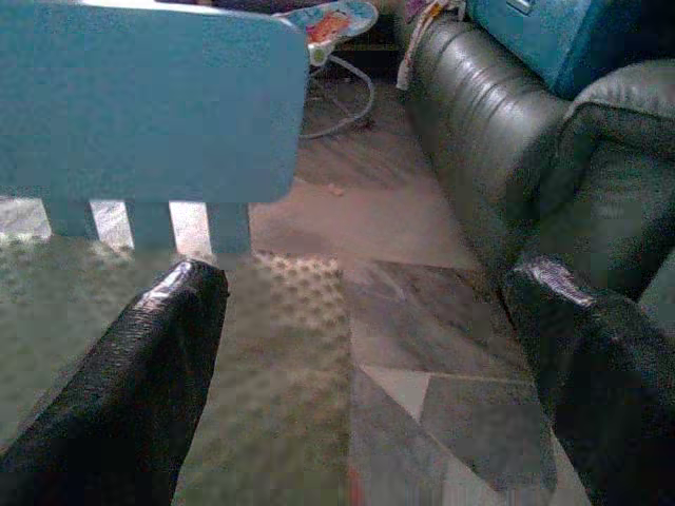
The camera sees the point at [205, 307] at a depth of 8.8 centimeters.
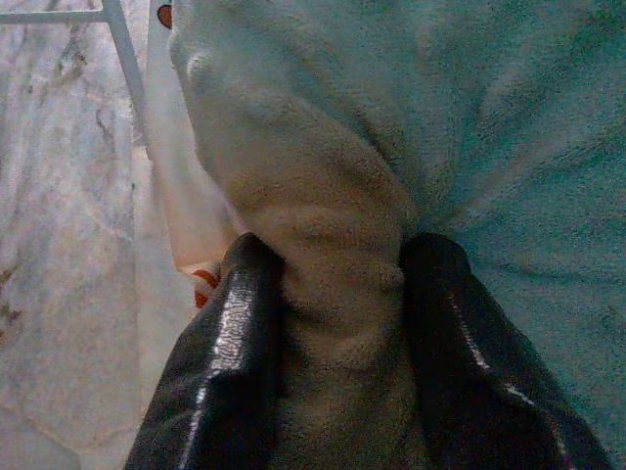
The camera sees the fabric near [333, 256] at a depth of 7.3 centimeters.
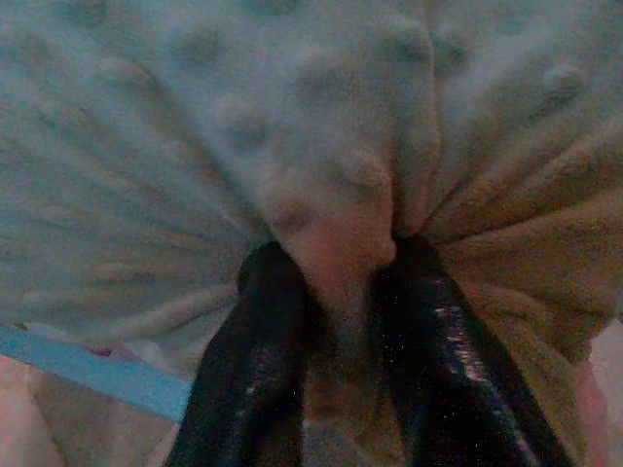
The camera sees the pillow near [337, 244] at a depth of 7.5 centimeters.
